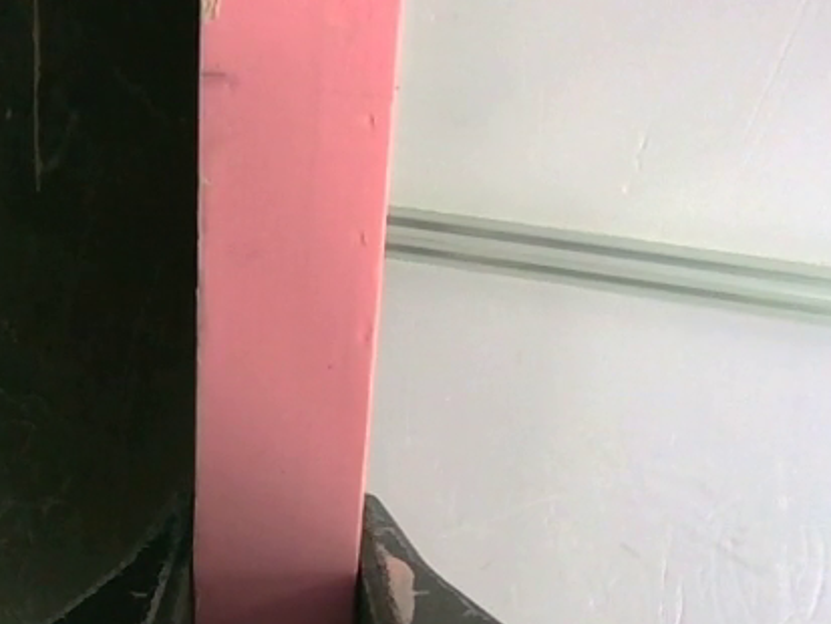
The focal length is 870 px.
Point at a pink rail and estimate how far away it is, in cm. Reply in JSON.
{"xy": [290, 288], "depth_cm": 9.7}
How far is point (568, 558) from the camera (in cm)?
54.7
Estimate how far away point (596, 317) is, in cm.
64.3
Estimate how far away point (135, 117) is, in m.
0.247
